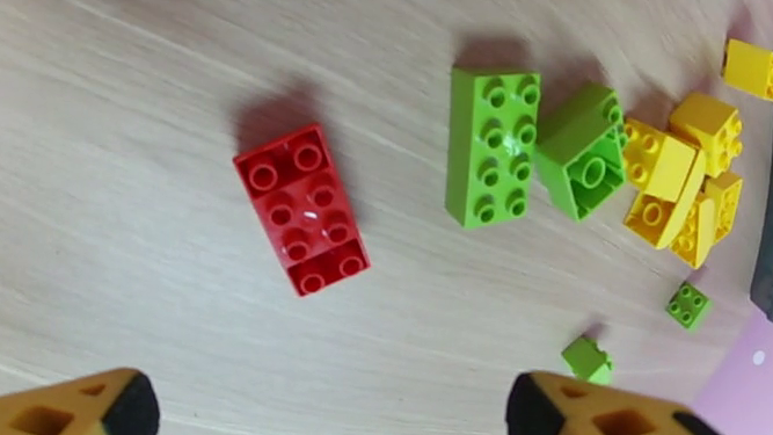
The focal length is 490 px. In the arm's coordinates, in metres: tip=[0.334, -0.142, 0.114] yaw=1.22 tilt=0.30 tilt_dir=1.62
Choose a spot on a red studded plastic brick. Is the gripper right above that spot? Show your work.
Red studded plastic brick: at (290, 178)
Where the gripper would land: (264, 213)
Offset right in the image ≈ 0.009 m
Offset up in the image ≈ 0.012 m
Image right, in the arm's axes = (cos(yaw), sin(yaw)) = (cos(1.22), sin(1.22)) = (0.344, 0.939)
Image up, in the arm's axes = (-sin(yaw), cos(yaw)) = (-0.939, 0.344)
Move = offset right × image right + offset up × image up = 0.009 × (0.344, 0.939) + 0.012 × (-0.939, 0.344) = (-0.008, 0.013) m
Target = tip + move = (0.334, -0.142) + (-0.008, 0.013) = (0.326, -0.129) m
Length of the move = √((-0.008)² + 0.013²) = 0.015 m
Lined up (within 0.02 m)? 0.015 < 0.02, so yes
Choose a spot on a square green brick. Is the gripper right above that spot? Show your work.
Square green brick: at (690, 304)
Where the gripper would land: (264, 213)
Offset right in the image ≈ 0.332 m
Offset up in the image ≈ -0.135 m
Image right, in the arm's axes = (cos(yaw), sin(yaw)) = (cos(1.22), sin(1.22)) = (0.344, 0.939)
Image up, in the arm's axes = (-sin(yaw), cos(yaw)) = (-0.939, 0.344)
Move = offset right × image right + offset up × image up = 0.332 × (0.344, 0.939) + (-0.135) × (-0.939, 0.344) = (0.241, 0.265) m
Target = tip + move = (0.334, -0.142) + (0.241, 0.265) = (0.575, 0.123) m
Length of the move = √(0.241² + 0.265²) = 0.358 m
Lined up (within 0.02 m)? 0.358 ≥ 0.02, so no
